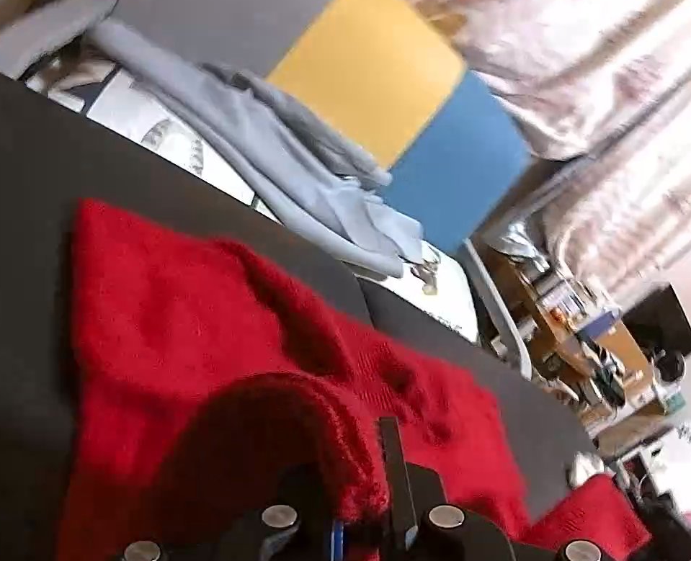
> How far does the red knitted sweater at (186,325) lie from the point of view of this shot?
0.287 m
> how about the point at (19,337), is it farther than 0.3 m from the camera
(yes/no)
no
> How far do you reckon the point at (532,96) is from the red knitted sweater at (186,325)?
1.265 m
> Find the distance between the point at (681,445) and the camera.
2.240 m
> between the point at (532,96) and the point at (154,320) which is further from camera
the point at (532,96)
